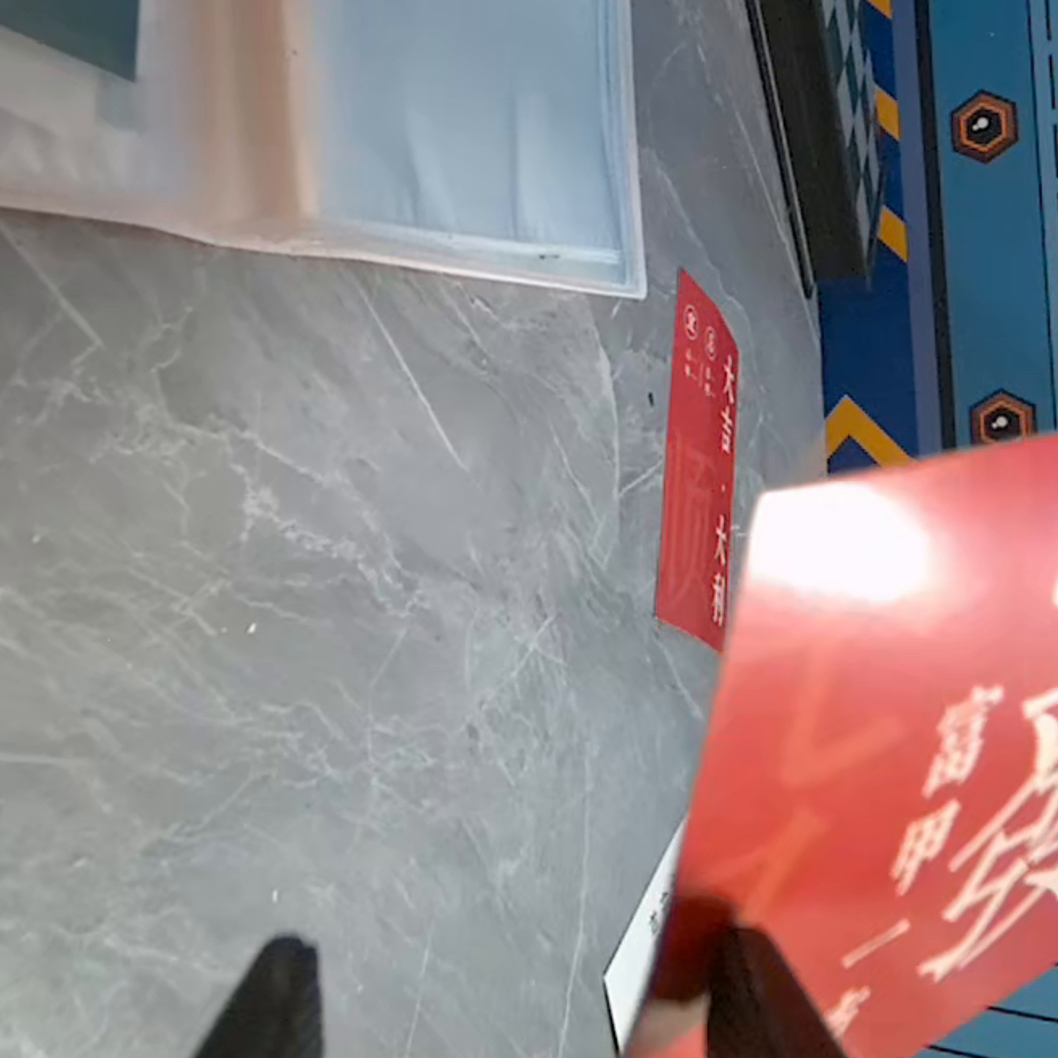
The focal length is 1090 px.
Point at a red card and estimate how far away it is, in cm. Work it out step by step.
Pixel: (705, 367)
Opposite edges: (691, 632), (708, 297)
Span in pixels = √((708 − 691)² + (632 − 297)²) = 335 px
Physical span ≈ 14.1 cm
Depth = focal length × physical span / span in pixels = 1090 × 14.1 / 335 = 45.9 cm
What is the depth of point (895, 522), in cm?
9.0
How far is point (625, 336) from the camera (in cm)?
41.3
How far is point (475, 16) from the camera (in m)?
0.28
